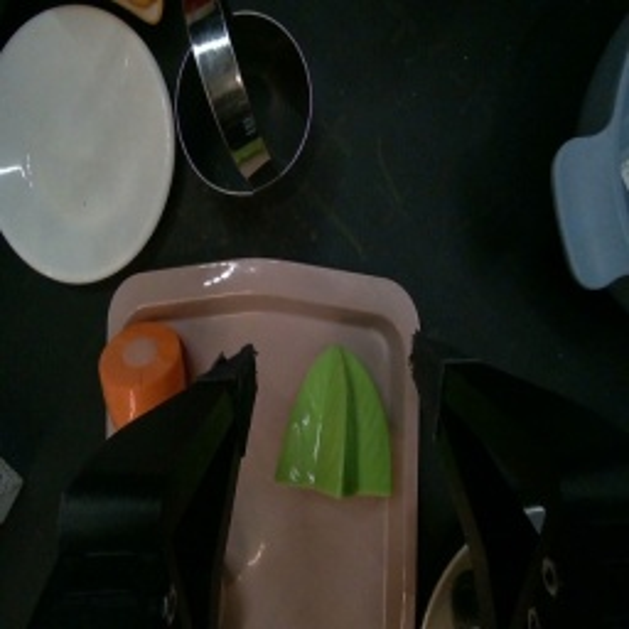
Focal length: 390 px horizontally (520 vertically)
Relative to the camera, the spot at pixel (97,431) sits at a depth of 0.23 metres.
